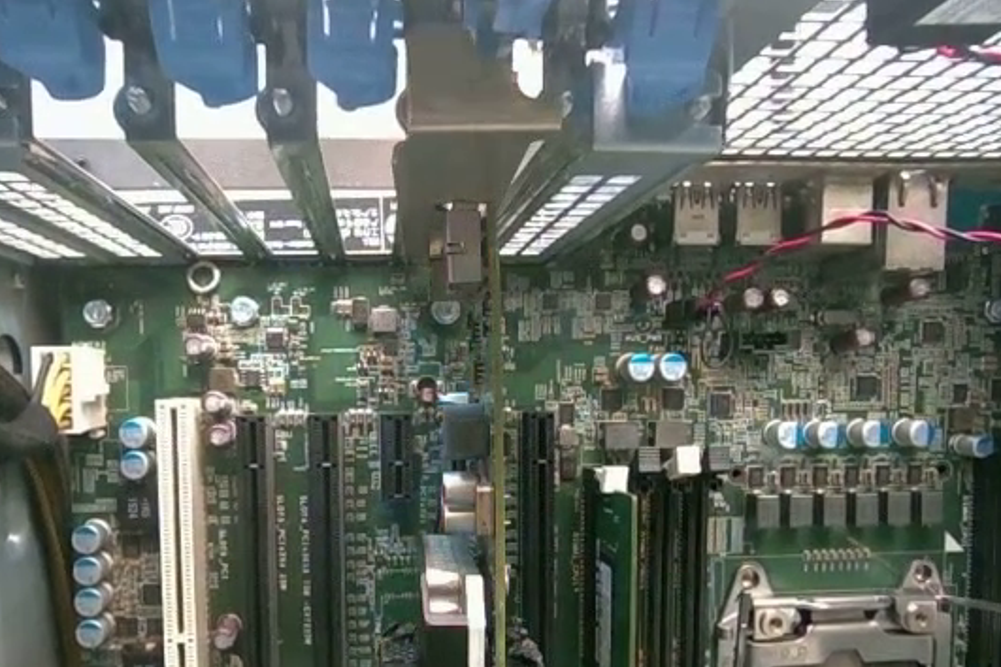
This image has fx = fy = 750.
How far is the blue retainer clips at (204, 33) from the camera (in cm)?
9.5
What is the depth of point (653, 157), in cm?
11.4
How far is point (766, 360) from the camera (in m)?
0.223
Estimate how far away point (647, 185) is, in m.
0.132
